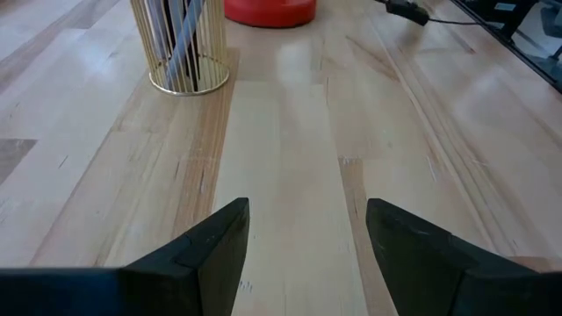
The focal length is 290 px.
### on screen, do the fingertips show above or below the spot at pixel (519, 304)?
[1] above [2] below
1

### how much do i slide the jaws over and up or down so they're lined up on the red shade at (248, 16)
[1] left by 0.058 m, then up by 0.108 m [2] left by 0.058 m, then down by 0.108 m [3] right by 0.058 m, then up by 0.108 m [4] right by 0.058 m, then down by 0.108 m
1

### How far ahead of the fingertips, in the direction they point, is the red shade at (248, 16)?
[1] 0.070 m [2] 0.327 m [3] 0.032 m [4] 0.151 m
2

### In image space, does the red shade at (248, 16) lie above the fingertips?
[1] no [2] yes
2

